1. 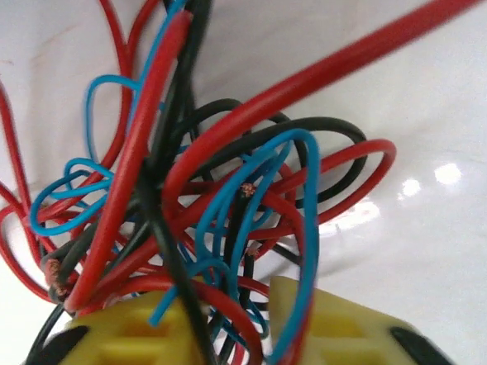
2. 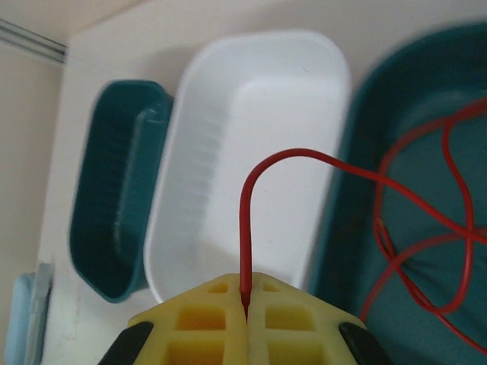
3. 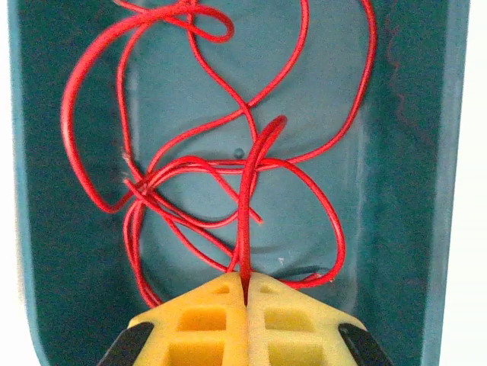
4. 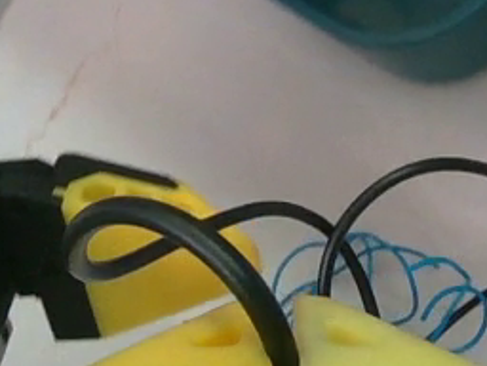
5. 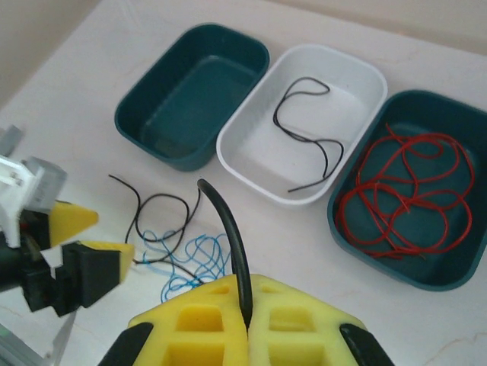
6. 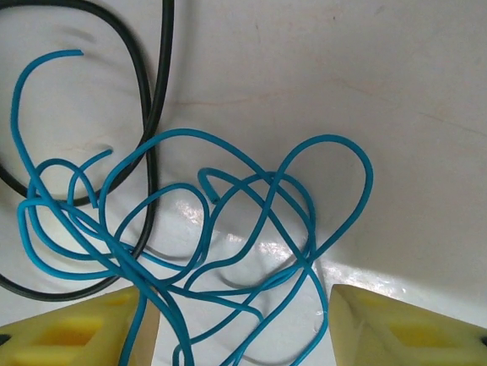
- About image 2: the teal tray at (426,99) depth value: 8 inches
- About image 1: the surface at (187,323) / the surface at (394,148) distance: 3 inches
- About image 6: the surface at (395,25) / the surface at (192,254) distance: 4 inches
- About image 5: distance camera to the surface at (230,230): 3 inches
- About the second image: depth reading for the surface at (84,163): 15 inches
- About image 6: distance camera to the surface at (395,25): 3 inches
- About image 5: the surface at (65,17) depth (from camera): 27 inches
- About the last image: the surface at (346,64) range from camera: 3 inches
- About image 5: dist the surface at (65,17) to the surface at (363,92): 26 inches
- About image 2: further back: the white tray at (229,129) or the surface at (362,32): the white tray at (229,129)
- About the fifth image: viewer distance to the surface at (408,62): 19 inches
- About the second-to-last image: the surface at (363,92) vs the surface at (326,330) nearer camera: the surface at (326,330)
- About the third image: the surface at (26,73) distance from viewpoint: 5 inches
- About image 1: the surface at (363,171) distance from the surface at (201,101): 2 inches
